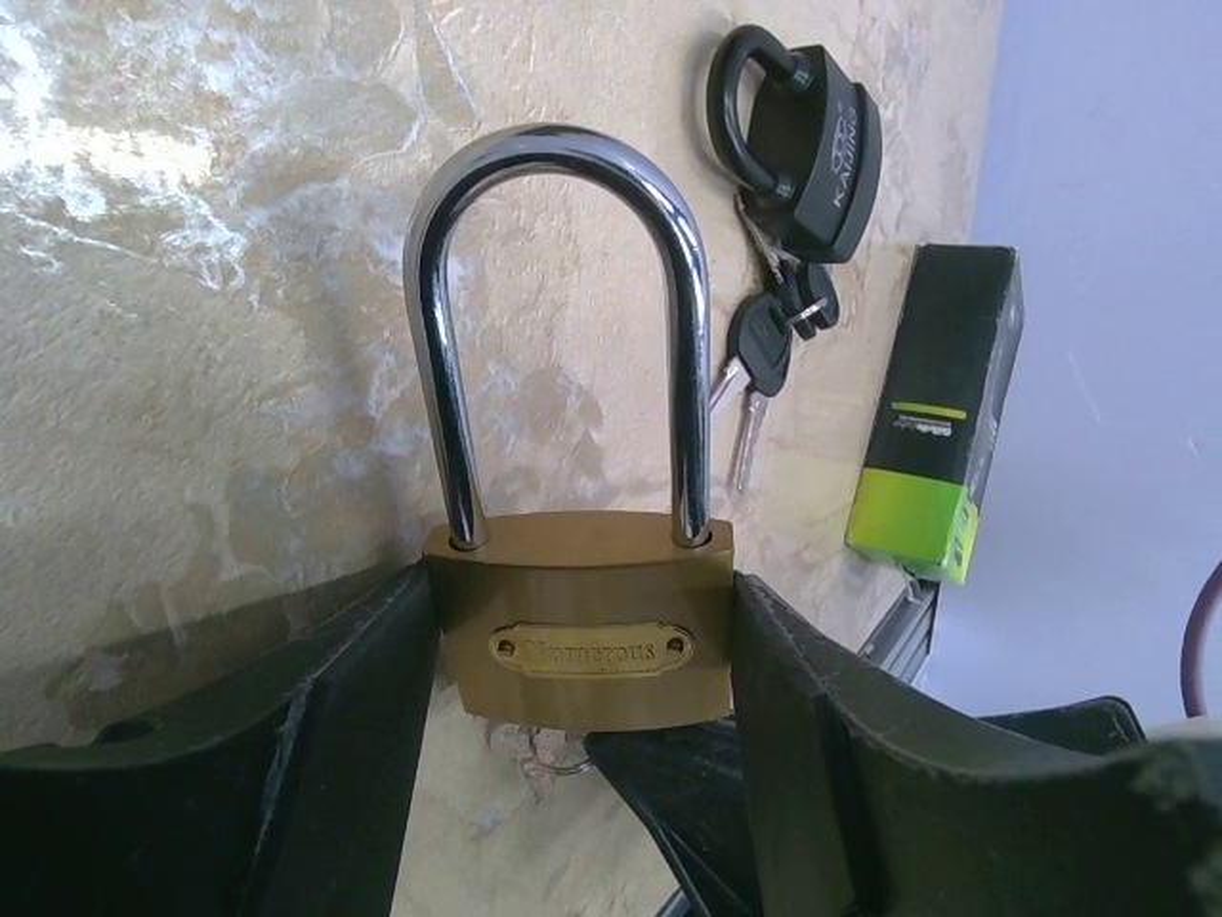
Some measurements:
<question>Which has less clearance from the photo's top edge, the black padlock at pixel x=808, y=161 or the brass padlock at pixel x=583, y=619?</question>
<answer>the black padlock</answer>
<question>Suppose the left side of the image were blacked out. Would the black padlock at pixel x=808, y=161 be hidden?</question>
<answer>no</answer>
<question>Seen from in front of a backlit sign showing this photo, does the black padlock at pixel x=808, y=161 appear to the left or right of the brass padlock at pixel x=583, y=619?</question>
<answer>right</answer>
